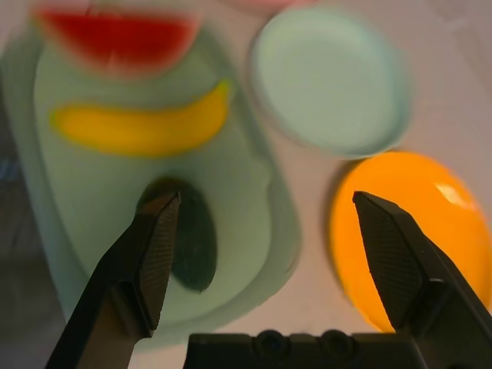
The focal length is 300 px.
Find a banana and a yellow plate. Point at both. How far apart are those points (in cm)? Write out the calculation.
Banana: pixel (170, 132), depth: about 27.3 cm
Yellow plate: pixel (409, 180), depth: about 32.6 cm
Offset across the image: about 25.0 cm
Depth offset = 32.6 - 27.3 = 5.3 cm
Straight-line distance = sqrt(offset across the image^2 + depth offset^2) = sqrt(25.0^2 + 5.3^2) = 25.6 cm
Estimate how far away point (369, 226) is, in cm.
11.3
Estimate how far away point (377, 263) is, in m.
0.10
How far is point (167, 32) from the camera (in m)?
0.30
